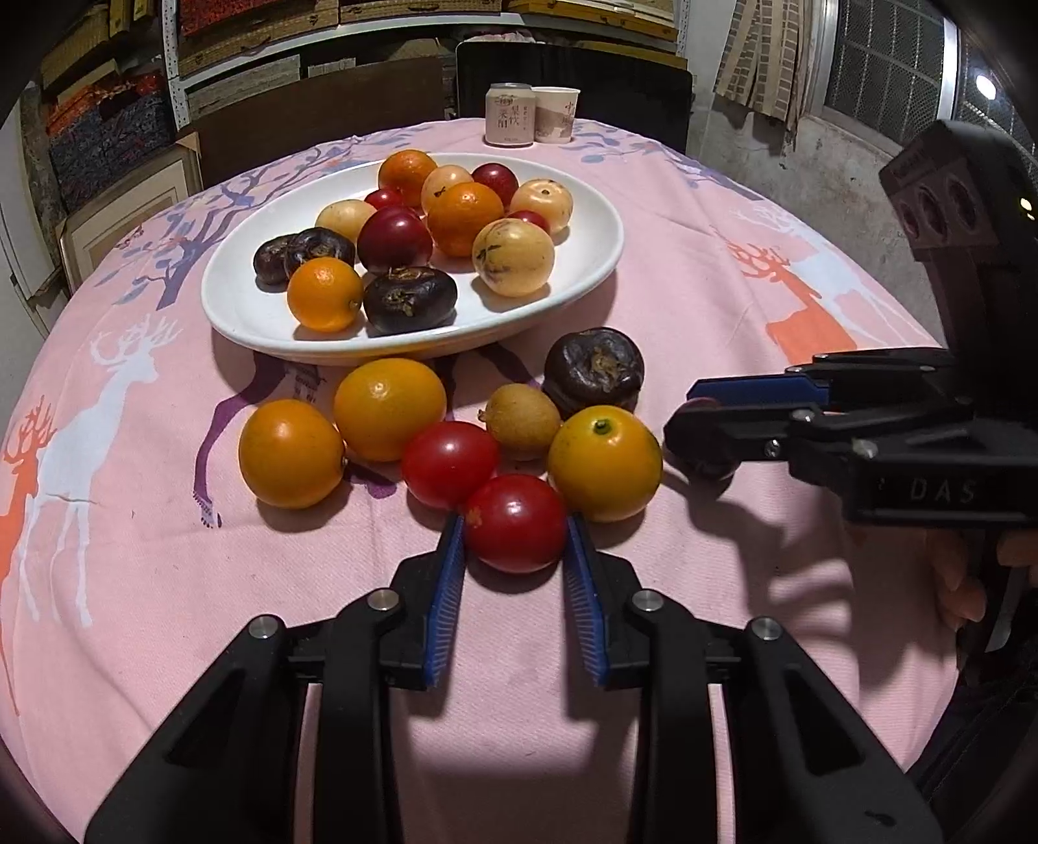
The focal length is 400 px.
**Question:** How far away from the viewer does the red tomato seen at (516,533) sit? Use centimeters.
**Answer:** 10.5 cm

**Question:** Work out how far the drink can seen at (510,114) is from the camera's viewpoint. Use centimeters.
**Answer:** 39.0 cm

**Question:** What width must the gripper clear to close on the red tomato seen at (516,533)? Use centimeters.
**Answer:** 2.9 cm

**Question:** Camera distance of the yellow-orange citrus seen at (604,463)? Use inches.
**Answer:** 4.4 in

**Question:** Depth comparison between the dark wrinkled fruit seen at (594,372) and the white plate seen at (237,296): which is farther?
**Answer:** the white plate

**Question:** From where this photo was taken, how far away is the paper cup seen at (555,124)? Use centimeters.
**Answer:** 42.8 cm

